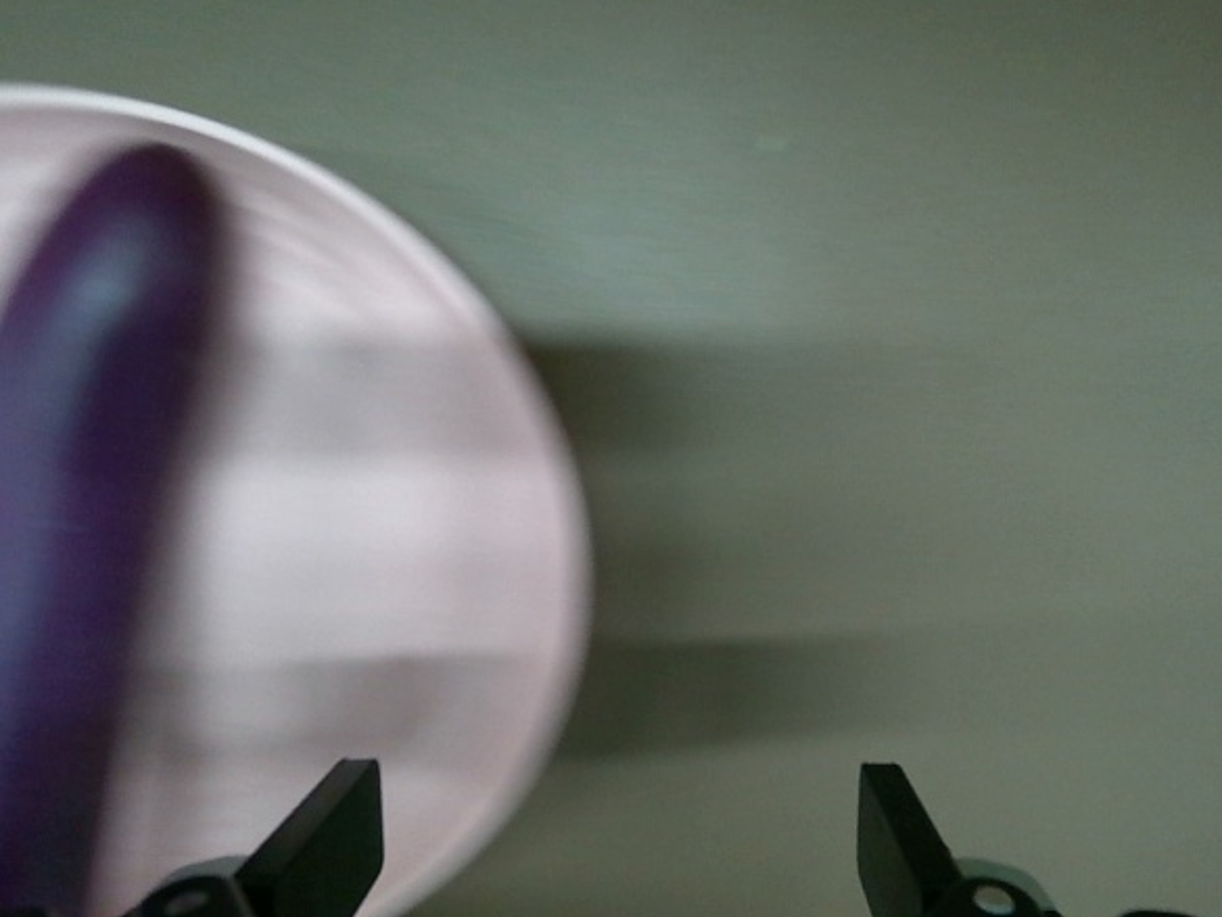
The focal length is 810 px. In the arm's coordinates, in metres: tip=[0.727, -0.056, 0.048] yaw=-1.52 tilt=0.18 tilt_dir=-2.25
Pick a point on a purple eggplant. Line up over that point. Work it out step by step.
Purple eggplant: pixel (86, 487)
Where the gripper would land: (608, 661)
Offset right in the picture ≈ -0.110 m
Offset up in the picture ≈ 0.059 m
Picture right, in the arm's axes = (cos(yaw), sin(yaw)) = (cos(-1.52), sin(-1.52)) = (0.051, -0.999)
Picture up, in the arm's axes = (-sin(yaw), cos(yaw)) = (0.999, 0.051)
Move = offset right × picture right + offset up × picture up = -0.110 × (0.051, -0.999) + 0.059 × (0.999, 0.051) = (0.053, 0.113) m
Target = tip + move = (0.727, -0.056) + (0.053, 0.113) = (0.780, 0.057) m
Distance to move = √(0.053² + 0.113²) = 0.125 m
Lined up to begin with (within 0.02 m)? 0.125 ≥ 0.02, so no
